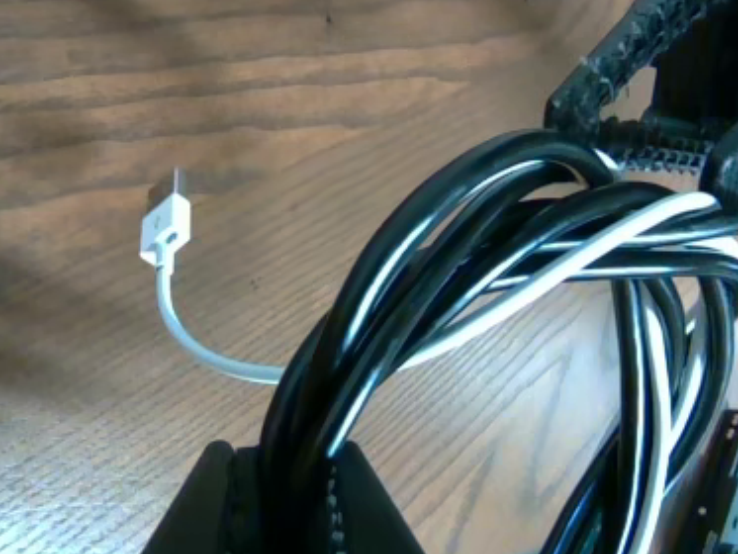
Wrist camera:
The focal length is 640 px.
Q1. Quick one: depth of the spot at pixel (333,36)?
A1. 0.286 meters.

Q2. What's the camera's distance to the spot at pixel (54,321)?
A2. 0.180 meters.

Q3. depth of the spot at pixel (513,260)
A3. 0.101 meters.

